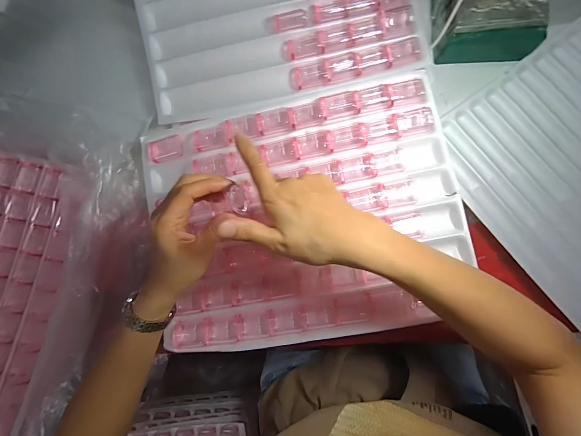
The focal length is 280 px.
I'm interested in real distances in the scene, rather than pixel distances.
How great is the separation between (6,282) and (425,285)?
545 mm

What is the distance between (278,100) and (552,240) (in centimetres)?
43.3

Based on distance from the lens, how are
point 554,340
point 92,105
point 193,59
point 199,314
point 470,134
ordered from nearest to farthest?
point 554,340 < point 199,314 < point 470,134 < point 193,59 < point 92,105

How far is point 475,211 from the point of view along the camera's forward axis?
369 mm

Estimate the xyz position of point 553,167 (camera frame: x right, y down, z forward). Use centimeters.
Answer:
(35.3, -6.8, 37.1)

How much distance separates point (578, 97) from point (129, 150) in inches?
24.92

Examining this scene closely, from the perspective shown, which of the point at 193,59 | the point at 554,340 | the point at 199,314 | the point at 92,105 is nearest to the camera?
the point at 554,340

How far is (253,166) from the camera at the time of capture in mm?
247

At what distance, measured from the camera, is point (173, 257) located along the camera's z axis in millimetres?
254

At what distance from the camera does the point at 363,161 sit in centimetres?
34.2

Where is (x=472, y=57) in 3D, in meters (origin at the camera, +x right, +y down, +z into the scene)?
(0.258, -0.227, 0.391)

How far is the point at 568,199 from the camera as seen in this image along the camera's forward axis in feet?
1.190

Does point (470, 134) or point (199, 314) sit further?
point (470, 134)

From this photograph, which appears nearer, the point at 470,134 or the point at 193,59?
the point at 470,134

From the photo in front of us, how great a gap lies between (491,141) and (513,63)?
122 millimetres

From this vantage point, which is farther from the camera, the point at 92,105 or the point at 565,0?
the point at 92,105

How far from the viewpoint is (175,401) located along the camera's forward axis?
66.3cm

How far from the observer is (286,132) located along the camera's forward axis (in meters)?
0.368

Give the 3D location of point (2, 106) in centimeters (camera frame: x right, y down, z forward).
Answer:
(-36.6, -14.2, 35.1)

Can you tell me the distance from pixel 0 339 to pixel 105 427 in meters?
0.247

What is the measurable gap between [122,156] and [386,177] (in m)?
0.351

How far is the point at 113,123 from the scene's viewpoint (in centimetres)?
52.3

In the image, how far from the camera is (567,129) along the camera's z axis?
37.6 centimetres
